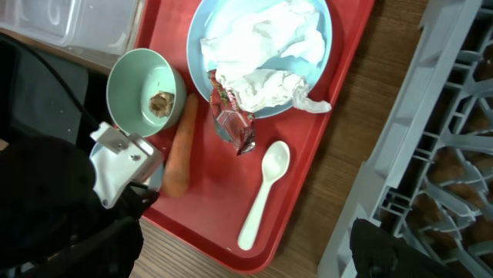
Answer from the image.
### The carrot is not as close as the white tissue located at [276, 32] to which side edge of the photo, left or right?
Right

### Working up from the photo's lower edge, would the white tissue be met later than the carrot?
Yes

### If the image gets a direction arrow showing which way the gripper must move to reach the carrot, does it point left or right?
Left

